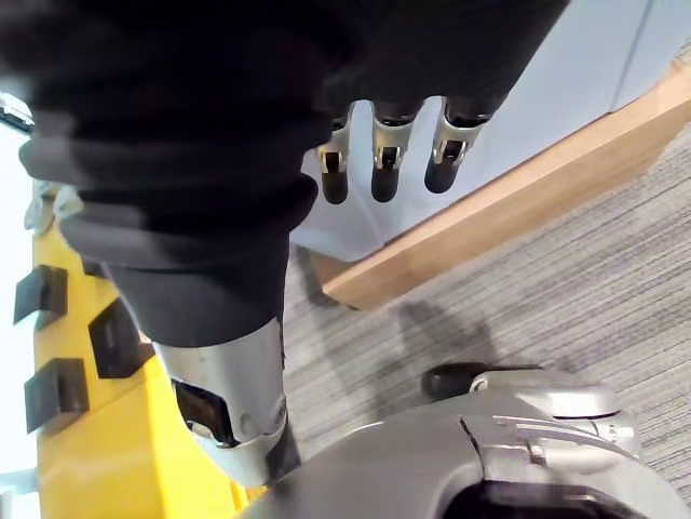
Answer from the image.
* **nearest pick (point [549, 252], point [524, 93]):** point [524, 93]
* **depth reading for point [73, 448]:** 23.0 inches
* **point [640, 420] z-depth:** 17.7 inches
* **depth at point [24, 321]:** 26.9 inches
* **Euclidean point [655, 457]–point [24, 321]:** 44.1 inches
